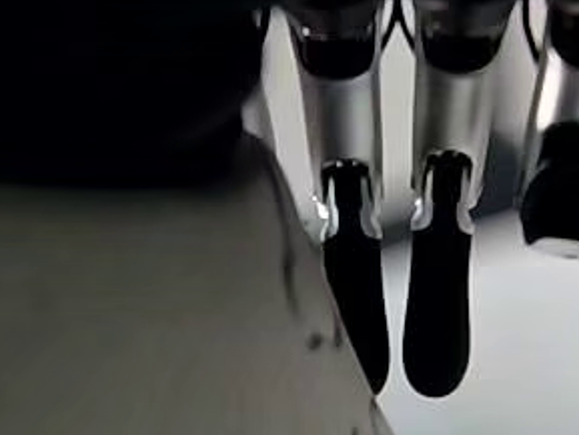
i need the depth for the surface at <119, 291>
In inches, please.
About 2.4in from the camera.
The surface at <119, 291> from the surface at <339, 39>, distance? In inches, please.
Estimated: 3.7in.
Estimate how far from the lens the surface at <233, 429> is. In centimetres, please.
It's about 6.8cm away.
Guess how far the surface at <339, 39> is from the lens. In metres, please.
It's 0.141m away.
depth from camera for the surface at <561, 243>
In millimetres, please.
Estimated at 105mm.
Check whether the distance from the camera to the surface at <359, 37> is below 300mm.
Yes
